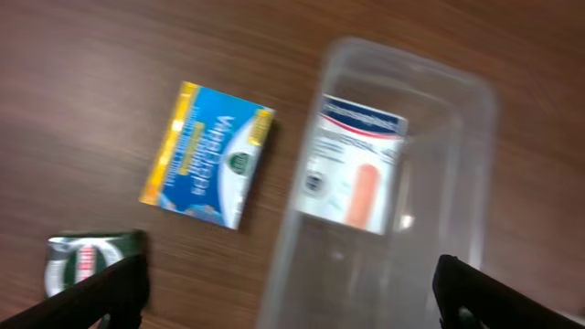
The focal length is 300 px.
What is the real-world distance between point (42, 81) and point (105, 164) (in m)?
0.097

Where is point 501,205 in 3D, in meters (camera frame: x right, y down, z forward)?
(0.228, 0.044, 0.322)

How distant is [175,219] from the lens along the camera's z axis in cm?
26.9

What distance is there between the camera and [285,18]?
316mm

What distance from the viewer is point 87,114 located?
272 mm

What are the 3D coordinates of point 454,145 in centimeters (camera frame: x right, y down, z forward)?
(17.8, -2.1, 32.5)

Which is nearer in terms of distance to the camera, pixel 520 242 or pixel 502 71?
pixel 520 242

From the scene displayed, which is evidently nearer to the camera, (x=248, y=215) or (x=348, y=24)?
(x=248, y=215)

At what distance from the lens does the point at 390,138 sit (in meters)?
0.261

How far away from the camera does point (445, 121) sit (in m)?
0.328

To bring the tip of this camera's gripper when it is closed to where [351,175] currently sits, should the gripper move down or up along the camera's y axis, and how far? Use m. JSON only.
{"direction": "up", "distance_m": 0.025}

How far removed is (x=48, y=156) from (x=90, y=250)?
3.91 inches

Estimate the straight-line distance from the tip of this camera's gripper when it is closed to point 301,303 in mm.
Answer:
204

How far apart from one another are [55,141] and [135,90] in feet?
0.271

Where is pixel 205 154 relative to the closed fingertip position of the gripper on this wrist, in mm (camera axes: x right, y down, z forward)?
(-73, -42, 156)

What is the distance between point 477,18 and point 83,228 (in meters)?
0.478

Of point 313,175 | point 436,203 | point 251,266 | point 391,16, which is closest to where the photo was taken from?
point 313,175

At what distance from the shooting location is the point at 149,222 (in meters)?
0.266

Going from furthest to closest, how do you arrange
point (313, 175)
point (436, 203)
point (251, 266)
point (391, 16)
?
point (391, 16)
point (436, 203)
point (251, 266)
point (313, 175)

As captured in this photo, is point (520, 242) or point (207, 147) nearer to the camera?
point (207, 147)

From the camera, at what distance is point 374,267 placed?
29.1cm

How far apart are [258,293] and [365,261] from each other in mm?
107

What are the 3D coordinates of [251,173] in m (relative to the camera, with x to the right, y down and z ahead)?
(-0.036, 0.007, 0.258)

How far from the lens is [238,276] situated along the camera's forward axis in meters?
0.270

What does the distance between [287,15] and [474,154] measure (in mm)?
256

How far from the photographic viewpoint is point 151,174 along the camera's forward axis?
0.891 ft

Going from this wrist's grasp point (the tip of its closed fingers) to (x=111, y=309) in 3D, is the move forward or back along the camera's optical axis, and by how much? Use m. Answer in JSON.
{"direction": "back", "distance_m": 0.017}
